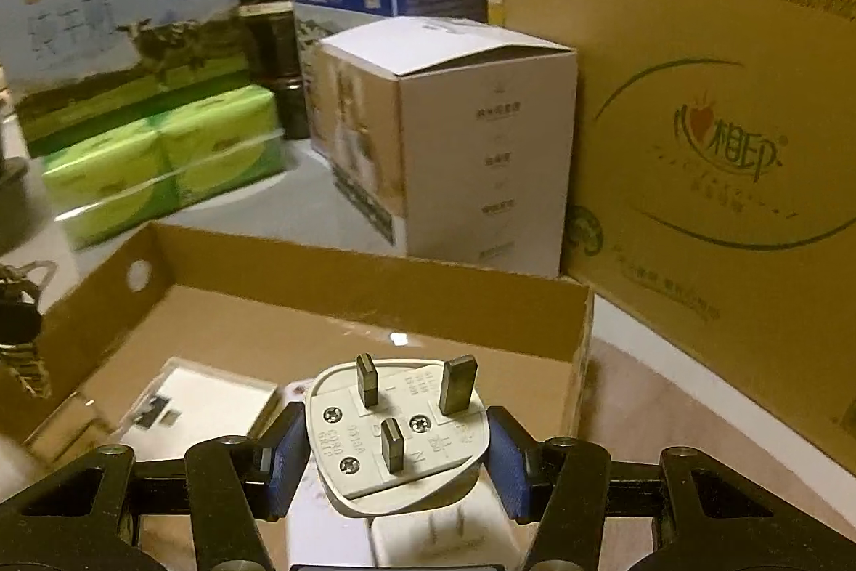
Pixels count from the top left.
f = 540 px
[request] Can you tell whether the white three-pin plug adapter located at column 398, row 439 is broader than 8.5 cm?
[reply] nope
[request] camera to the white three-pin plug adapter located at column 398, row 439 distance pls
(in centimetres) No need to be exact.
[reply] It's roughly 12 cm from the lens.
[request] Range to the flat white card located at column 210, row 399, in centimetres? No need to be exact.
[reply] 33 cm.
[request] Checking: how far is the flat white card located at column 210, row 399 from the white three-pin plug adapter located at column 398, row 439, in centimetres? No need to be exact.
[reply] 25 cm
